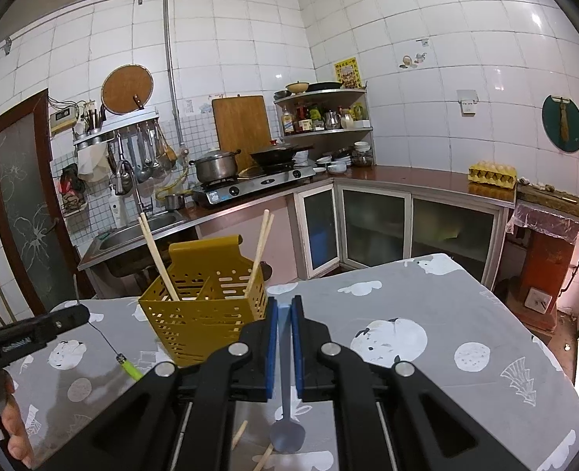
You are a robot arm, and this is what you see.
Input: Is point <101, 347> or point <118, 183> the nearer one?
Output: point <101, 347>
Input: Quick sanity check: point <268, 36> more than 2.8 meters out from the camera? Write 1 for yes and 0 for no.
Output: 0
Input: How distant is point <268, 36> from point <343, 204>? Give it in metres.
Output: 1.63
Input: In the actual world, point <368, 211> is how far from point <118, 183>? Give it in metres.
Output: 1.44
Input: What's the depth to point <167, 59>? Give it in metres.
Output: 1.19
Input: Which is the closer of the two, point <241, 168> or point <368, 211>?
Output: point <368, 211>
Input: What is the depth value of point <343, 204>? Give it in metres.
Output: 1.53
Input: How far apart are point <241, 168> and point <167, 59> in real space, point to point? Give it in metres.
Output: 1.04
